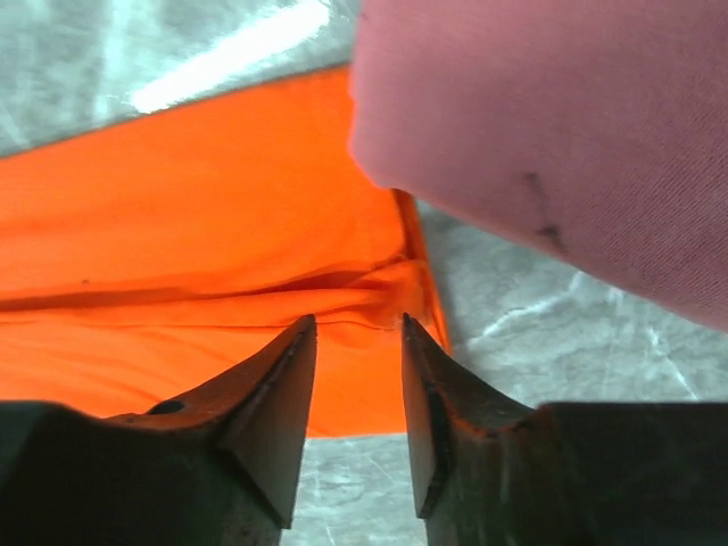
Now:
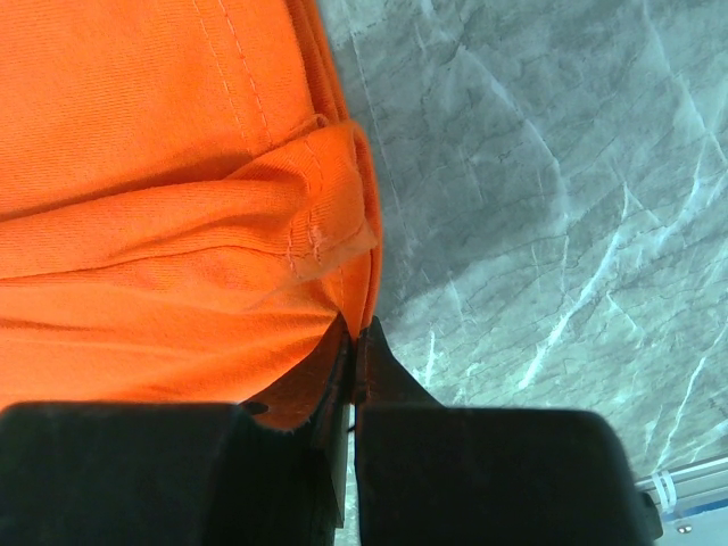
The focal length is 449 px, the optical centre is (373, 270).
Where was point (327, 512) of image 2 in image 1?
on the gripper
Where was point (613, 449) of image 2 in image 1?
on the gripper
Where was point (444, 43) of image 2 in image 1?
[657, 355]
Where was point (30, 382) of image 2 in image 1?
[329, 436]
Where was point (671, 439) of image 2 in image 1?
out of view
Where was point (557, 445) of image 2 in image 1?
on the gripper
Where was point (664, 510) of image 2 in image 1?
out of view
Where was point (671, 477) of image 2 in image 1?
out of view
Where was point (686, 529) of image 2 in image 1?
out of view
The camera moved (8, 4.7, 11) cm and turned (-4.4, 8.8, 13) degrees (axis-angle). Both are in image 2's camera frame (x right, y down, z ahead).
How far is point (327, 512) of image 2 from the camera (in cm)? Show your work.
In image 1: it moves with the camera, so can't triangulate
Depth ≈ 6.6 cm
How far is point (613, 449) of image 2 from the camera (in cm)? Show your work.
In image 1: it moves with the camera, so can't triangulate
Depth ≈ 3.2 cm
